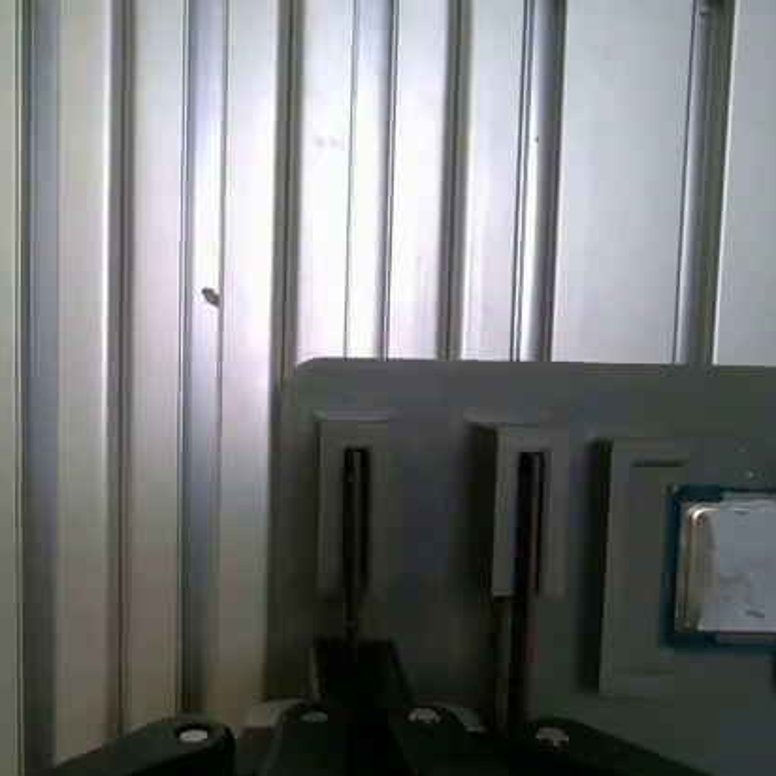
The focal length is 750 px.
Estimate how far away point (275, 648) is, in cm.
18.3
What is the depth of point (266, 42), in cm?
17.4
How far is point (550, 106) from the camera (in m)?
0.174
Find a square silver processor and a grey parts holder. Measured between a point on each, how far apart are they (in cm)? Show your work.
Square silver processor: at (752, 550), depth ≈ 16.2 cm
Grey parts holder: at (550, 630), depth ≈ 17.4 cm
Difference across the image ≈ 4.5 cm
Depth difference = 17.4 - 16.2 = 1.2 cm
Distance = √(difference across the image² + depth difference²) = √(4.5² + 1.2²) = 4.7 cm
